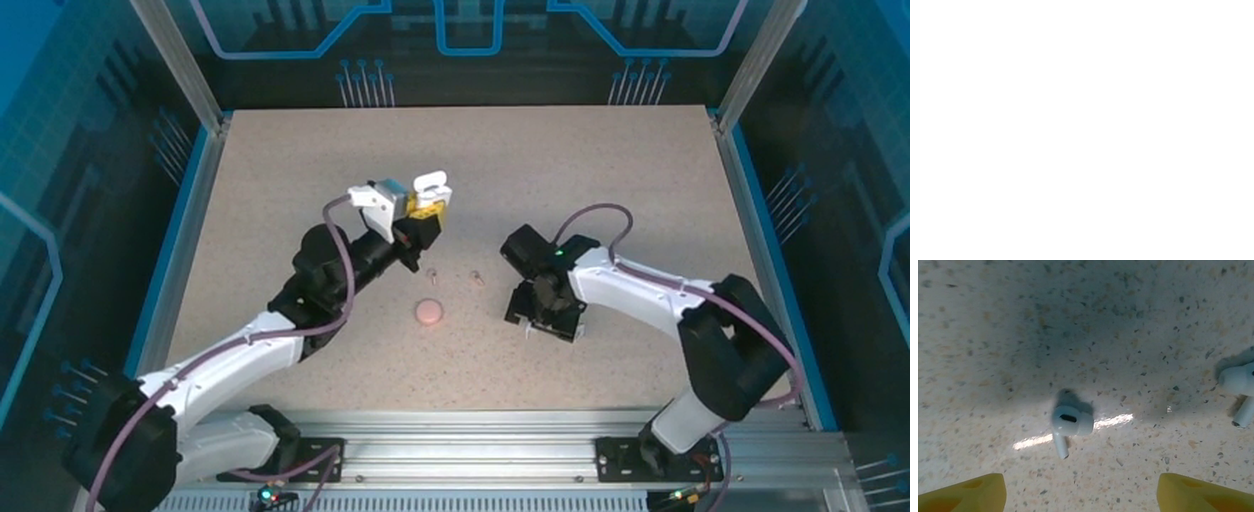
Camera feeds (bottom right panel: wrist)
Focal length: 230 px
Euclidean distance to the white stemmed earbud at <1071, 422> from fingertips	3 centimeters
